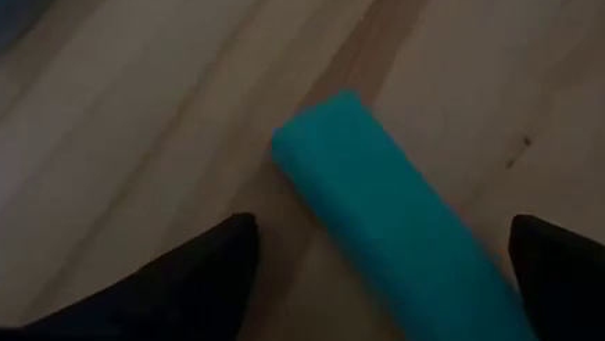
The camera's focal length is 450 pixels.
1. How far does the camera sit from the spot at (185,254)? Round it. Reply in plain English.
The camera is separated from the spot at (185,254) by 3 inches.
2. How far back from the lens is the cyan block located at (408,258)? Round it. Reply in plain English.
The camera's distance to the cyan block located at (408,258) comes out to 3 inches.
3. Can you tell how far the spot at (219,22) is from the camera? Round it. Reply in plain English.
From the viewpoint of this photo, the spot at (219,22) is 4 inches away.
